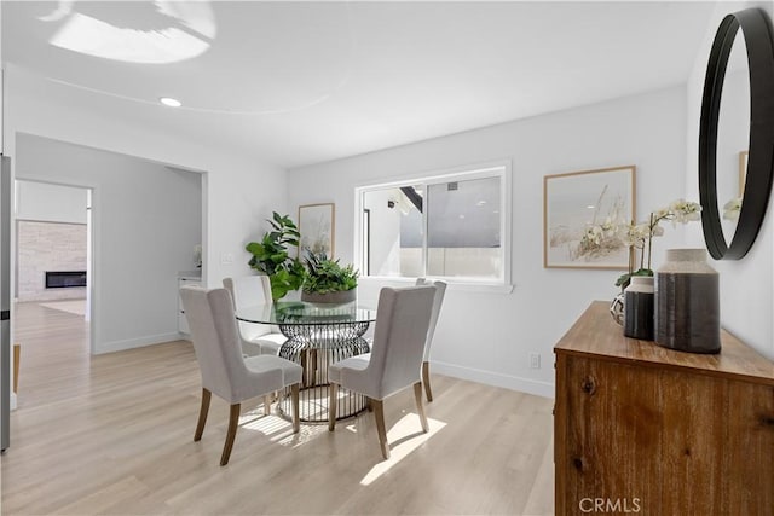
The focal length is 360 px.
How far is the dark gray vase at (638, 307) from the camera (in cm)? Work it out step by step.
Edges: (640, 275), (638, 339)
True size ≈ 19.1 cm
Size in pixels = √((640 - 638)² + (339 - 275)²) = 64 px
Distance from the camera = focal length × true size / size in pixels = 360 × 19.1 / 64 = 107.4 cm
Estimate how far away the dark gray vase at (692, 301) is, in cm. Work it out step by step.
Edges: (689, 248), (688, 352)
True size ≈ 27.1 cm
Size in pixels = √((689 - 688)² + (352 - 248)²) = 104 px
Distance from the camera = focal length × true size / size in pixels = 360 × 27.1 / 104 = 93.8 cm
